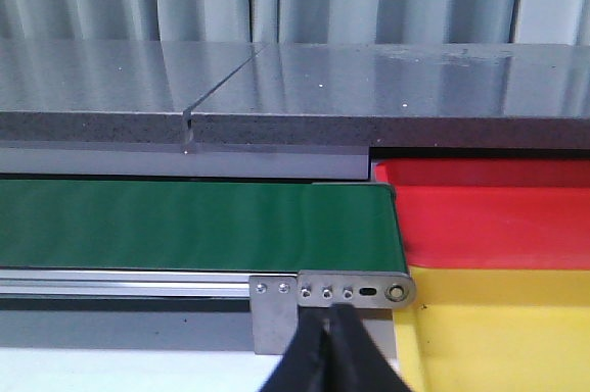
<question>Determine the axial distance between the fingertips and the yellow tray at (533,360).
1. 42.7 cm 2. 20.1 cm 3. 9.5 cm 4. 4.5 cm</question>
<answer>2</answer>
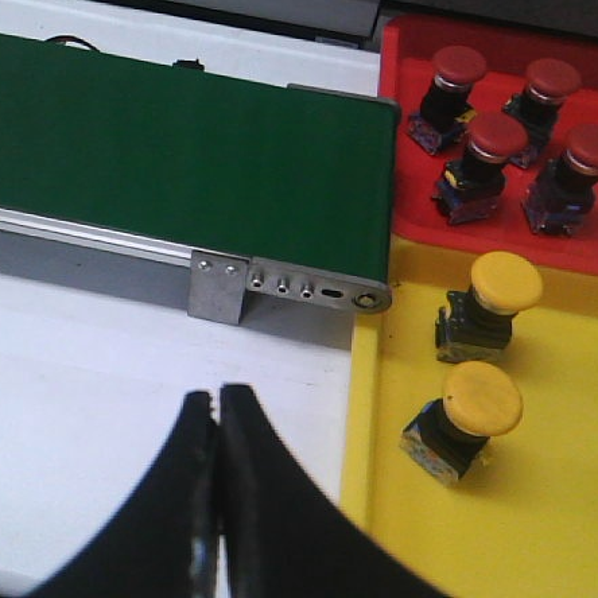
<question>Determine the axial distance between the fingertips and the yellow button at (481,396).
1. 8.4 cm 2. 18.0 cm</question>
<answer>2</answer>
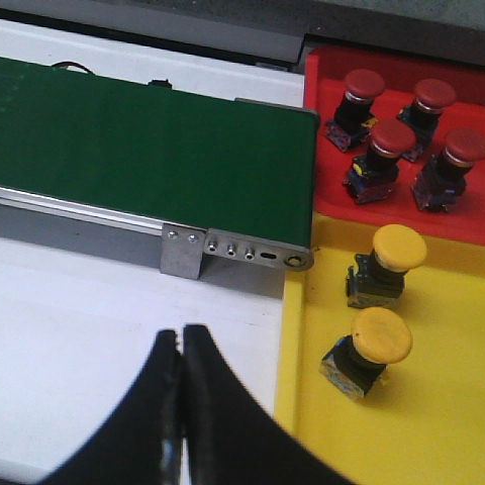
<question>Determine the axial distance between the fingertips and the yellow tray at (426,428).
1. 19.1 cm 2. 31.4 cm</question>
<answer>1</answer>
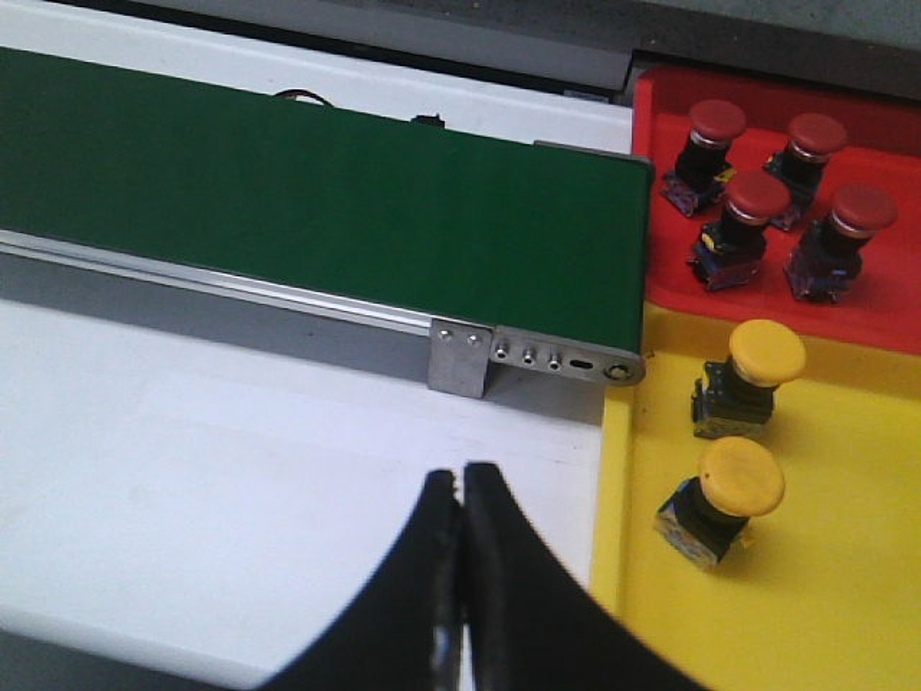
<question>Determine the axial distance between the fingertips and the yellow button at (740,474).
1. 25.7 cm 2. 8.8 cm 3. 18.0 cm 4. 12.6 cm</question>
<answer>3</answer>
